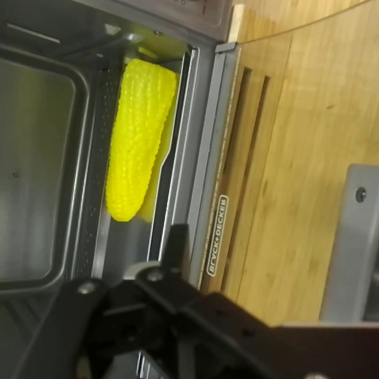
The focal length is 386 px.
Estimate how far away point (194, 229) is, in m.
0.336
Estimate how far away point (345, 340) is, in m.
0.091
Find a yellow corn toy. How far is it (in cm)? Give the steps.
Location: (140, 139)
Opposite edges: (124, 221), (154, 63)
Apparent size = √((154 - 124)² + (221 - 63)²) = 161 px
True size ≈ 15.7 cm
Distance from the camera = focal length · true size / apparent size = 386 · 15.7 / 161 = 37.6 cm
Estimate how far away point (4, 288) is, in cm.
45.7
